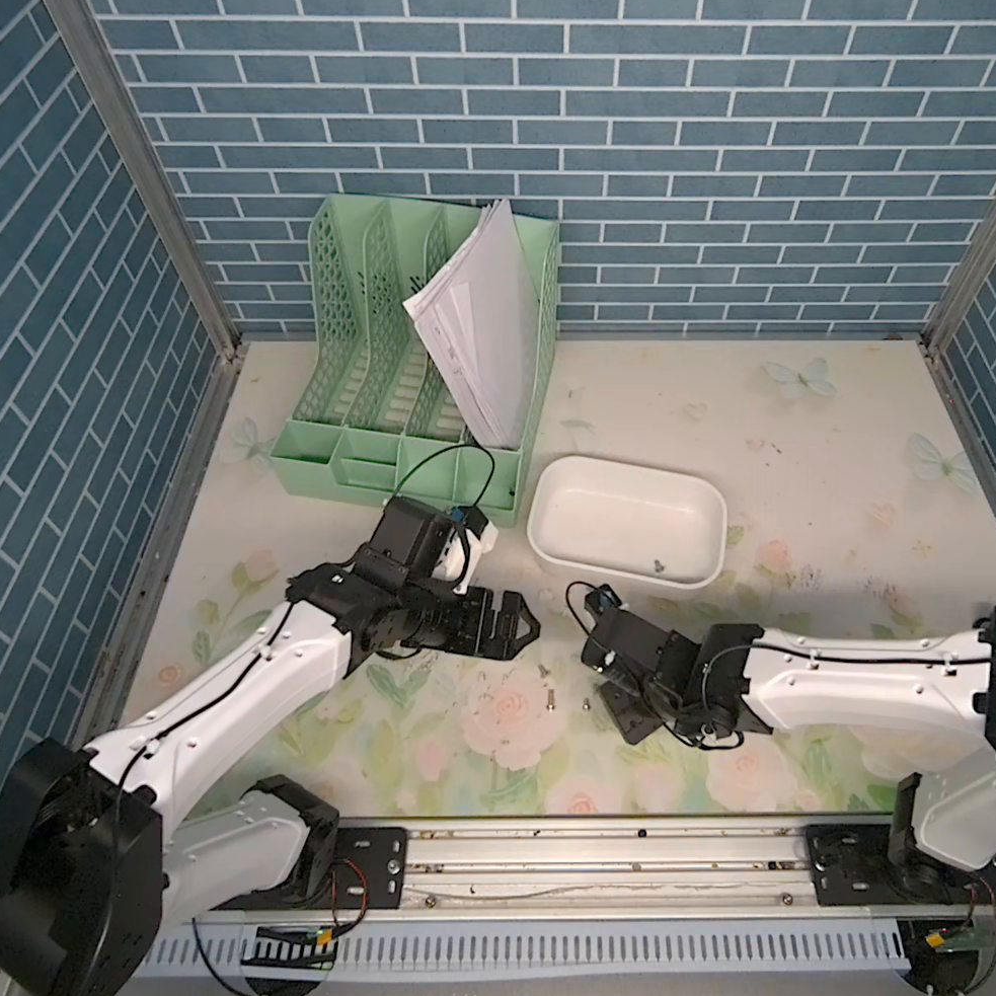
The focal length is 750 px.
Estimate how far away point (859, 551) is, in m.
0.99
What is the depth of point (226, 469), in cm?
107.1
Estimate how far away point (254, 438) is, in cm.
110.3
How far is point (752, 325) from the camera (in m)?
1.27
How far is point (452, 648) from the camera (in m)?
0.73
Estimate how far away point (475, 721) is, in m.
0.85
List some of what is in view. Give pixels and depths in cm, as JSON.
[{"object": "white paper stack", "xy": [477, 318], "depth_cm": 92.7}]
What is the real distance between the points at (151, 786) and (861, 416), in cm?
101.6
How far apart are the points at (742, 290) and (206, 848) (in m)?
1.00
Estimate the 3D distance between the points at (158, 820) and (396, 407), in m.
0.77
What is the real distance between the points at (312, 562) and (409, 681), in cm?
21.1
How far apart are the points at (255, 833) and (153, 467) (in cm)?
63.0
